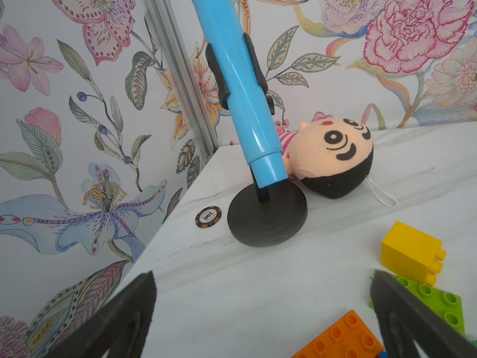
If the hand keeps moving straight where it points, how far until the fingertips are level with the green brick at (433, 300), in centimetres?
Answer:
Roughly 5.0 cm ahead of the tips.
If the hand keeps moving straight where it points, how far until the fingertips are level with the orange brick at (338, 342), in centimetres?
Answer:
Roughly 3.1 cm ahead of the tips.
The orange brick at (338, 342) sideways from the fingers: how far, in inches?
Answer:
2.2 in right, approximately.
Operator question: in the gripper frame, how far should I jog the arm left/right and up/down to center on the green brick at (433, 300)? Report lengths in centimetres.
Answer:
Move the gripper 13.5 cm right and 8.8 cm down.
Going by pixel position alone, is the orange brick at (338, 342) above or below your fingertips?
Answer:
The orange brick at (338, 342) appears below the fingertips in the image.
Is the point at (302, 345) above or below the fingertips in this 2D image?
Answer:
In the 2D image, the point at (302, 345) is below the fingertips.
